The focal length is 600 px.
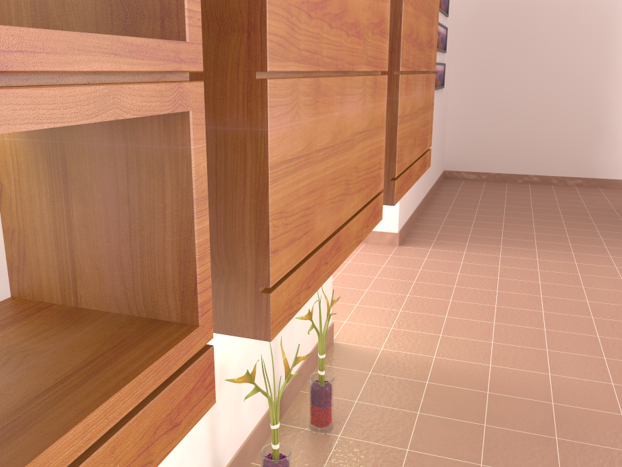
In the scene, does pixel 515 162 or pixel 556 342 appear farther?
pixel 515 162

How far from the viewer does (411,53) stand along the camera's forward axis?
2.07m

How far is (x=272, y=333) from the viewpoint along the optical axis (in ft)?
3.28

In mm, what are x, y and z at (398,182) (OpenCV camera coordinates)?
(294, -173, 2031)

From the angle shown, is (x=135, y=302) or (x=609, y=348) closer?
(x=135, y=302)

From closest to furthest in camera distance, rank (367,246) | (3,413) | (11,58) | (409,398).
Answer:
1. (11,58)
2. (3,413)
3. (409,398)
4. (367,246)

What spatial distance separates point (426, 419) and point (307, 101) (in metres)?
1.53

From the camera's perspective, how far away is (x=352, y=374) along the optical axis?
8.31 feet

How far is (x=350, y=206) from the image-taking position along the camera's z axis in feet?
4.68

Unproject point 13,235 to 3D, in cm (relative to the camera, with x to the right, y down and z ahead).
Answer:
(-41, 0, 81)

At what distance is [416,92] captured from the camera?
2240mm

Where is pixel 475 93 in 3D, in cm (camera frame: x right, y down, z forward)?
(185, -158, 679)

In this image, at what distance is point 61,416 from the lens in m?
0.55

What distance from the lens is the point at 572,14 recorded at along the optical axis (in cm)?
630

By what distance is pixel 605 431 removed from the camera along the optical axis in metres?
2.16

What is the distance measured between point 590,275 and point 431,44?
2.07 m

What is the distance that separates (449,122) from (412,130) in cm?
497

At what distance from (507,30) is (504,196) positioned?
1.88 meters

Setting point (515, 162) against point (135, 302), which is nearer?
point (135, 302)

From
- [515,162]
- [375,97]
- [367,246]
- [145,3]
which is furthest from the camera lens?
[515,162]

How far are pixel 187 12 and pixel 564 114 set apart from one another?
6.66m

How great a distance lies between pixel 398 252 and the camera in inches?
167

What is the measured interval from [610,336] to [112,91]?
2951mm
